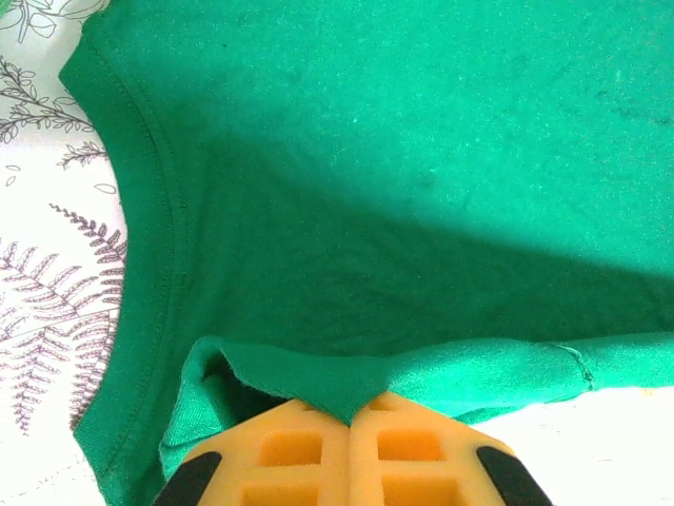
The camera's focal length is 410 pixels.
(1) In terms of distance to the camera, which is greater: pixel <415, 39> or pixel <178, 95>?
A: pixel <178, 95>
B: pixel <415, 39>
Solution: B
(2) As seen in the photo, which lies farther from the camera: pixel <354, 333> or pixel <409, 447>?
A: pixel <354, 333>
B: pixel <409, 447>
Solution: A
(3) For the log: distance between pixel <415, 39> and pixel <458, 71>?
A: 1.5 inches
B: 2.2 inches
Solution: A
